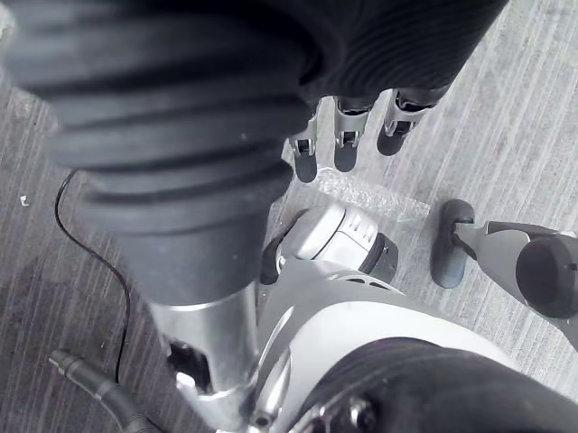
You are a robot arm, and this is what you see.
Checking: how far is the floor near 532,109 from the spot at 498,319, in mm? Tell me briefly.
510 mm

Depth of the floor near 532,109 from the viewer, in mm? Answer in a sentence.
That's 619 mm.

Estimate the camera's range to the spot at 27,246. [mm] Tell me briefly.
598 mm or so.

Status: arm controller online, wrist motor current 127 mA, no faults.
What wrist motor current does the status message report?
The wrist motor current is reported as 127 mA.

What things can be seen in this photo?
Robot fingers, a ribbed black sleeve, white and grey robot parts, a thin cable, the floor

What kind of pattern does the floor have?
Fine streaks or lines

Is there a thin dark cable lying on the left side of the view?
Yes, there is.

